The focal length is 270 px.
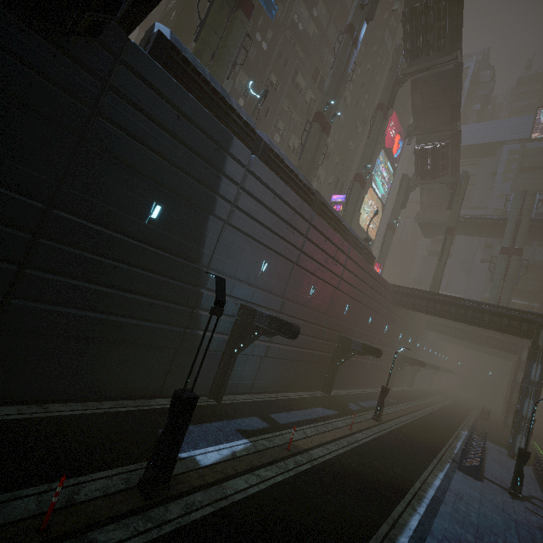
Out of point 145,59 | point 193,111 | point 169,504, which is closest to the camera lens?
point 169,504

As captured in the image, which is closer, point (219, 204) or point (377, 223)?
point (219, 204)

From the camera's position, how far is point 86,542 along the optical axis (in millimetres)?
5148

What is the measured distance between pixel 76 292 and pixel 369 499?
1237 cm

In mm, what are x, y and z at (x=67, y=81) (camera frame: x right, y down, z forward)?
(-5813, -5426, 7734)

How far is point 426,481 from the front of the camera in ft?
41.7

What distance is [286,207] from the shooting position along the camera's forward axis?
50.6ft

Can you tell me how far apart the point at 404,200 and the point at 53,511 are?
45022mm

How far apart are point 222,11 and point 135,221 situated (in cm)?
1405

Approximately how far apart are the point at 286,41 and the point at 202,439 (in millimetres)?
34964

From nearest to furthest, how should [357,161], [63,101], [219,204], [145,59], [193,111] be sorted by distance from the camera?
[63,101] < [145,59] < [193,111] < [219,204] < [357,161]

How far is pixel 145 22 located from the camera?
34969 mm

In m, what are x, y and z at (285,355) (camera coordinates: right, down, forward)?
(0.92, 5.50, 17.88)

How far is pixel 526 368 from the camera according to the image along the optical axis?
24.4 meters

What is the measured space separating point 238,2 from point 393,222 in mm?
31605

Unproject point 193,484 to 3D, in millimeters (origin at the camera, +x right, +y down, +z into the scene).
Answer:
(-2140, 5882, 7484)

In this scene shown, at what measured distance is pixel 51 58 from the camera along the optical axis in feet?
24.3

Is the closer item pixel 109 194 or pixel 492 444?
pixel 109 194

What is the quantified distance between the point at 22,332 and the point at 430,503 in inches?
628

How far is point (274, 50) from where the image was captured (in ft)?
88.5

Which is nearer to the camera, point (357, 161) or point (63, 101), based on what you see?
point (63, 101)

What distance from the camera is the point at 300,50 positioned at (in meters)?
29.6

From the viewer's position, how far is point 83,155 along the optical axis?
8.47m
